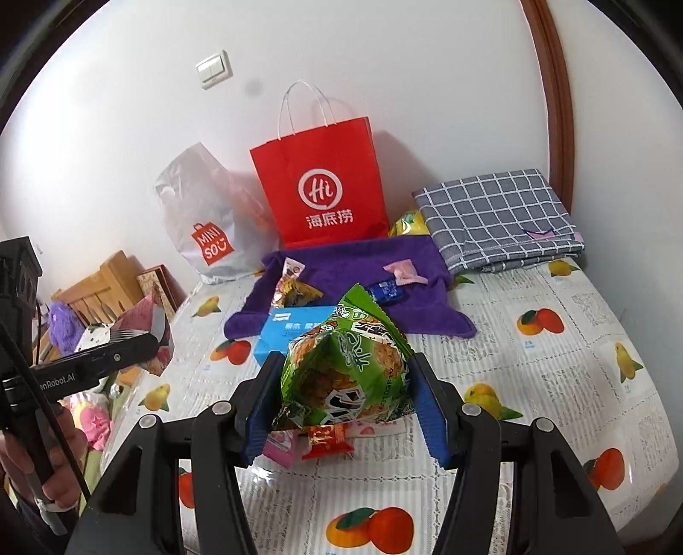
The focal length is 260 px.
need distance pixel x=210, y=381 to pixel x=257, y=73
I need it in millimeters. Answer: 640 millimeters
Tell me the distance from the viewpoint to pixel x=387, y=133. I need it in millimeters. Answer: 499 millimeters
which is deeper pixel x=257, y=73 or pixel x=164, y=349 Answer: Pixel x=257, y=73
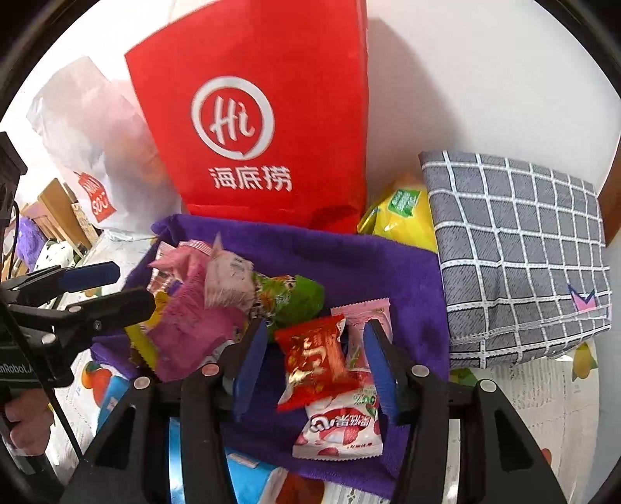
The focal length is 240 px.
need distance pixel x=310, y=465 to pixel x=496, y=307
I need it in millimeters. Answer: 196 millimeters
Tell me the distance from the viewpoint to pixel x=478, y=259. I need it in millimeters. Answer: 183 millimeters
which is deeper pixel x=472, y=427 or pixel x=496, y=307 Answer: Pixel x=496, y=307
